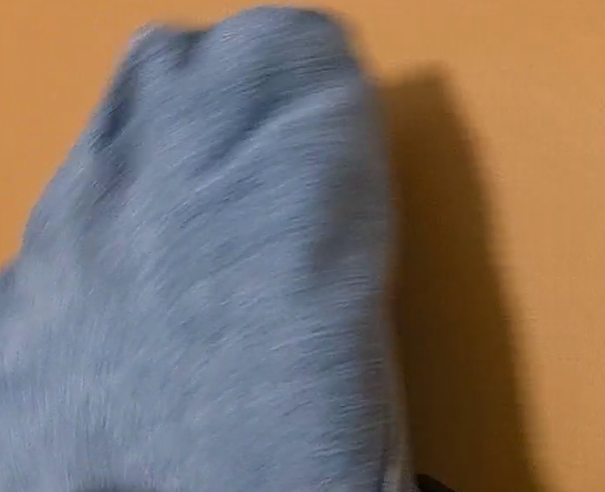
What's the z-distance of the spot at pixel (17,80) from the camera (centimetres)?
Its depth is about 31.3cm.

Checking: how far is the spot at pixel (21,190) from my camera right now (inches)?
About 11.5in from the camera.

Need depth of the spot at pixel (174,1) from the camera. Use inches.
9.2in from the camera.

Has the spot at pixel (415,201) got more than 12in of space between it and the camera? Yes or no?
no

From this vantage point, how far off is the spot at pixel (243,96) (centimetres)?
Maybe 13.1cm.

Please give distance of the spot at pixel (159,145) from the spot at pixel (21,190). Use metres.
Straight line: 0.181m.

